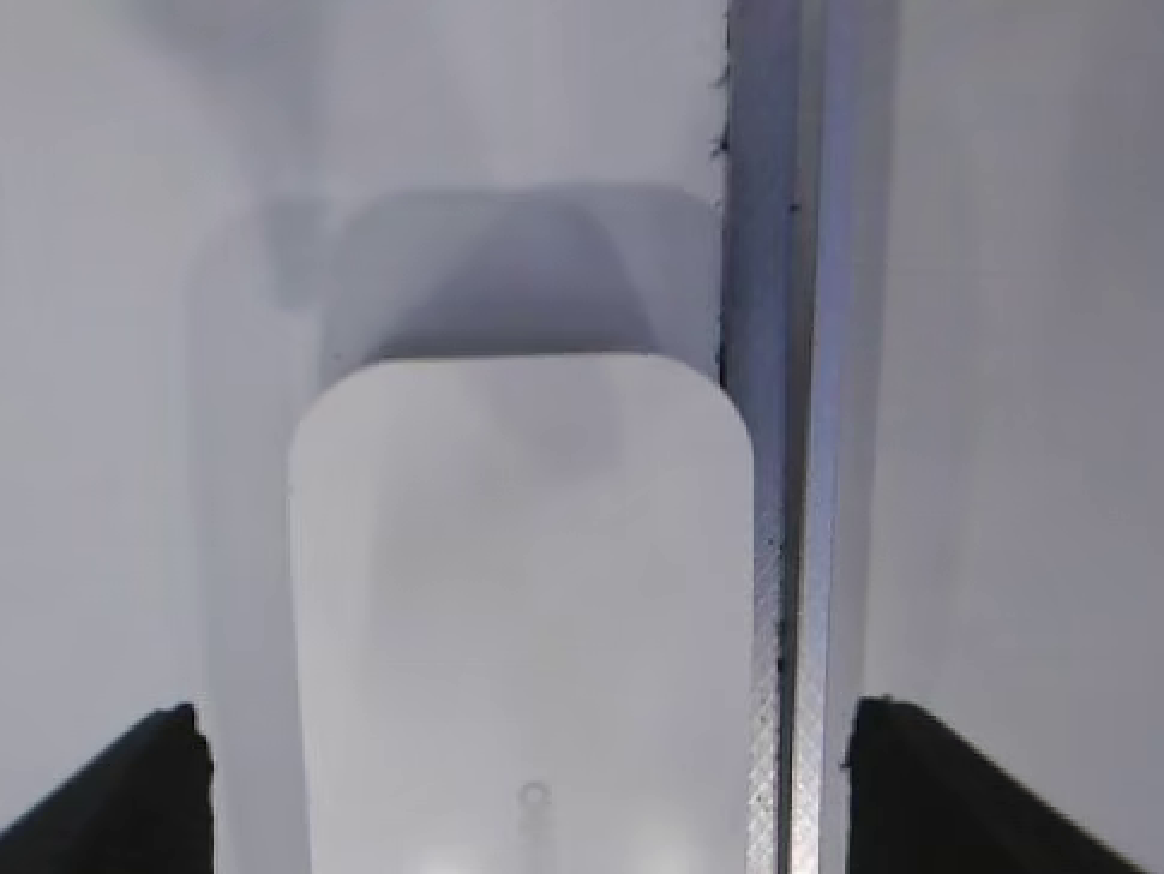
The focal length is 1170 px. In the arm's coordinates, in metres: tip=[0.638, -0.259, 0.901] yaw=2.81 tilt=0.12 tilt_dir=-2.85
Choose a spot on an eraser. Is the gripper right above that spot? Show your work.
Eraser: at (522, 553)
Spot straight below the gripper: (489, 599)
Offset right in the image ~ 0.005 m
Offset up in the image ~ 0.007 m
Image right, in the arm's axes = (cos(yaw), sin(yaw)) = (cos(2.81), sin(2.81)) = (-0.946, 0.326)
Image up, in the arm's axes = (-sin(yaw), cos(yaw)) = (-0.326, -0.946)
Move = offset right * image right + offset up * image up = 0.005 * (-0.946, 0.326) + 0.007 * (-0.326, -0.946) = (-0.007, -0.005) m
New position = tip + move = (0.638, -0.259) + (-0.007, -0.005) = (0.631, -0.264) m
Length of the move = sqrt((-0.007)**2 + (-0.005)**2) = 0.009 m
Lined up (within 0.02 m)? 0.009 < 0.02, so yes
